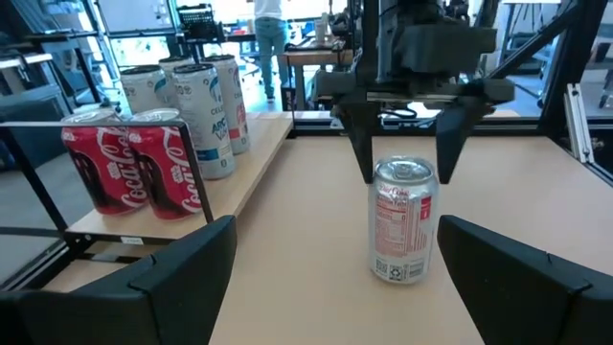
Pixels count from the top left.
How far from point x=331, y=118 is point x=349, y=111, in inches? Approx. 19.4 in.
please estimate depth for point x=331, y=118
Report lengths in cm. Approx. 76.3 cm.
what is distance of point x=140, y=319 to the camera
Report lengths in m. Approx. 0.057 m.
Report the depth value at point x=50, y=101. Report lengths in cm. Approx. 286.3 cm.
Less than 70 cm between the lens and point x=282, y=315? Yes.
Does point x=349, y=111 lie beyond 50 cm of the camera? No.
